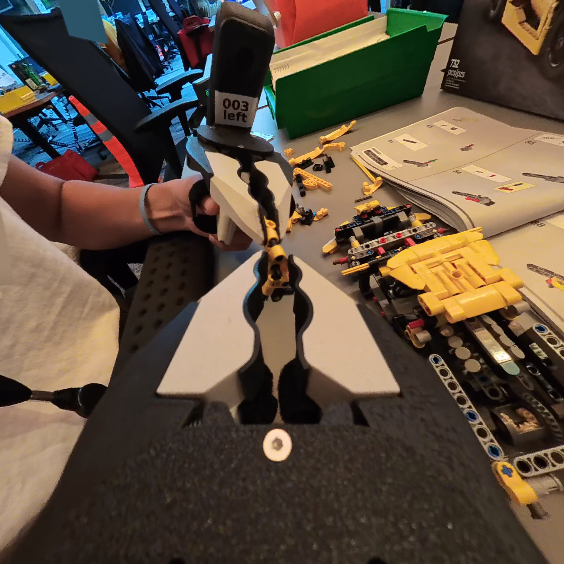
nearer item, the spot at pixel (411, 63) vs the spot at pixel (548, 97)	The spot at pixel (548, 97)
the spot at pixel (196, 65) camera depth	2424 mm
distance from camera to the spot at pixel (215, 70)	194 mm
the spot at pixel (514, 438) range from camera	135 mm
the spot at pixel (13, 544) distance from viewpoint	171 mm
the spot at pixel (334, 107) depth estimate	441 mm
Euclidean distance the spot at pixel (411, 63) to the spot at pixel (196, 65)	2944 mm
